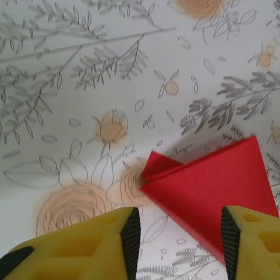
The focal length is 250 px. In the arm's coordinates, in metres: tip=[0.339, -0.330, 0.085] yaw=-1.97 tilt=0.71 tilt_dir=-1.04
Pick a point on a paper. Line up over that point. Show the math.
Paper: pixel (216, 186)
Where the gripper would land: (129, 191)
Offset right in the picture: about 0.054 m
Offset up in the picture: about 0.001 m
Picture right, in the arm's axes = (cos(yaw), sin(yaw)) = (cos(-1.97), sin(-1.97)) = (-0.389, -0.921)
Picture up, in the arm's axes = (-sin(yaw), cos(yaw)) = (0.921, -0.389)
Move = offset right * picture right + offset up * picture up = 0.054 * (-0.389, -0.921) + 0.001 * (0.921, -0.389) = (-0.020, -0.050) m
Target = tip + move = (0.339, -0.330) + (-0.020, -0.050) = (0.319, -0.380) m
Distance to move = sqrt((-0.020)^2 + (-0.050)^2) = 0.054 m
Lined up before the move (within 0.02 m)? 0.054 >= 0.02, so no
